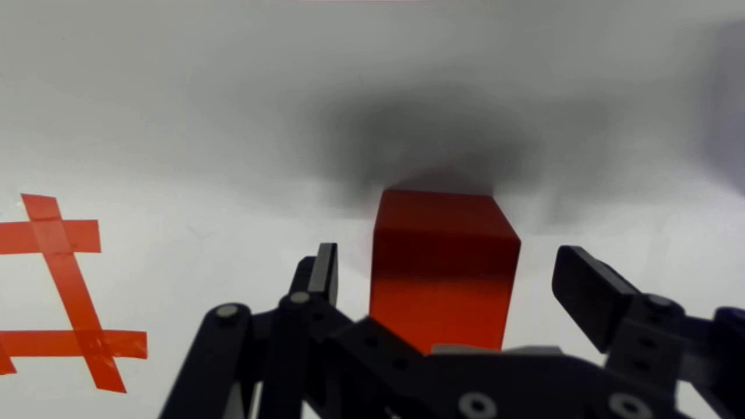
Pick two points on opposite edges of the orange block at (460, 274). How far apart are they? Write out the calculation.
True size ≈ 4.9 cm
Opposite edges: (371, 268), (514, 278)
Apparent size = √((514 - 371)² + (278 - 268)²) = 143 px
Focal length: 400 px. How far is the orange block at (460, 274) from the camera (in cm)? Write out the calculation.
Depth = focal length × true size / apparent size = 400 × 4.9 / 143 = 13.7 cm
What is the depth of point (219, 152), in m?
0.184
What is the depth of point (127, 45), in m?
0.172
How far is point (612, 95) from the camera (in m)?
0.161
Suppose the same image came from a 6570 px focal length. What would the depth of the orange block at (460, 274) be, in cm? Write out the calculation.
Depth = focal length × true size / apparent size = 6570 × 4.9 / 143 = 225.1 cm
